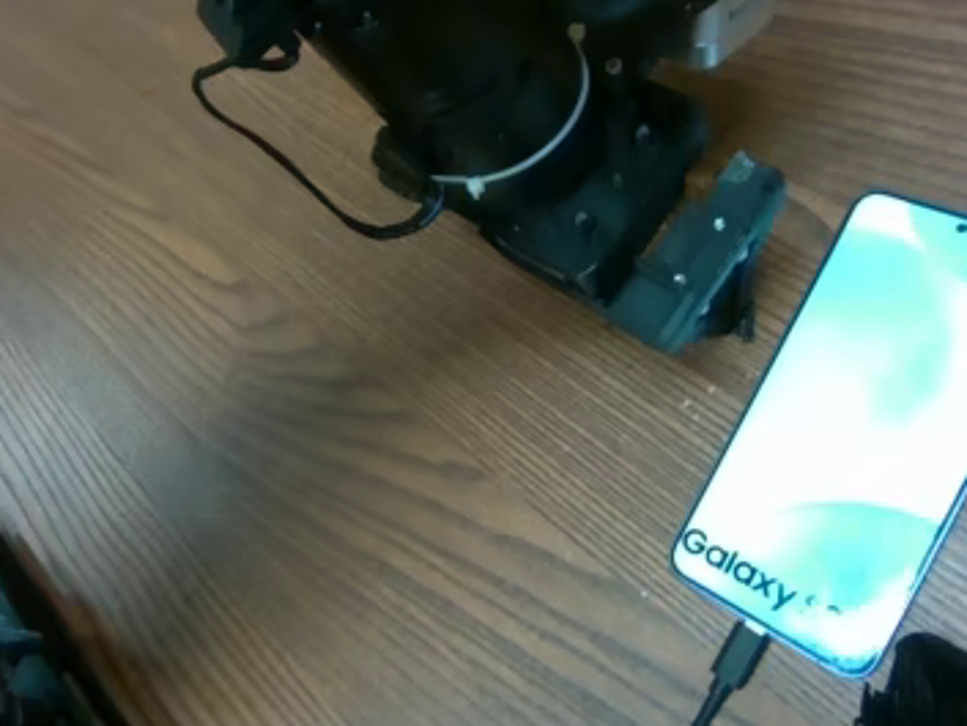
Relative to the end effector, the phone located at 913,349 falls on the right.
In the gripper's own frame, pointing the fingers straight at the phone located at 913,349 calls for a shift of 6.1 in right and 2.2 in down.
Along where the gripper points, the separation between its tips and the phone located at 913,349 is 8.1 in.
